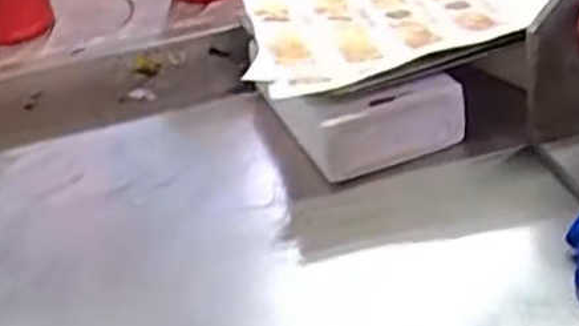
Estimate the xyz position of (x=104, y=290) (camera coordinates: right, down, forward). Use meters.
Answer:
(-0.113, 0.077, 0.514)

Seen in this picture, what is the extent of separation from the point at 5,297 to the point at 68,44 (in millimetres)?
311

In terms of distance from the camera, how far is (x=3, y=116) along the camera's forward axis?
0.713 meters

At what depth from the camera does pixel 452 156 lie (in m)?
0.562

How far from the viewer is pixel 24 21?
0.776m

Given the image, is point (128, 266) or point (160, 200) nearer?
point (128, 266)

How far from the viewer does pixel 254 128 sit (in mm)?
629

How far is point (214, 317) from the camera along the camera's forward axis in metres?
0.473

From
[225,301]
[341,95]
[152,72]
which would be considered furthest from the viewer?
[152,72]

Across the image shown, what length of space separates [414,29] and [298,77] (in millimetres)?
130

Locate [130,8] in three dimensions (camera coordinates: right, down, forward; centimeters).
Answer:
(-16.0, -15.6, 81.8)

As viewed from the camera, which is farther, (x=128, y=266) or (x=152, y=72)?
(x=152, y=72)

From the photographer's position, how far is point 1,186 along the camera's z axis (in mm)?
614

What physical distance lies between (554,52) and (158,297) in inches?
11.41

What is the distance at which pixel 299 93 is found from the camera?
21.17 inches

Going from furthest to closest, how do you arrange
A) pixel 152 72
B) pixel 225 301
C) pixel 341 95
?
1. pixel 152 72
2. pixel 341 95
3. pixel 225 301

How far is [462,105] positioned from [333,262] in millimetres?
154

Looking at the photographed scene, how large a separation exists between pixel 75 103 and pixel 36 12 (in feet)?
0.394

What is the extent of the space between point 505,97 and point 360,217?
0.644 ft

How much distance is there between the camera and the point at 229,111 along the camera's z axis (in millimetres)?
676

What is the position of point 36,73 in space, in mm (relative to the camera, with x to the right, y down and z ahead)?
(-215, -77, 701)

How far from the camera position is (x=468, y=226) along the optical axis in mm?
503
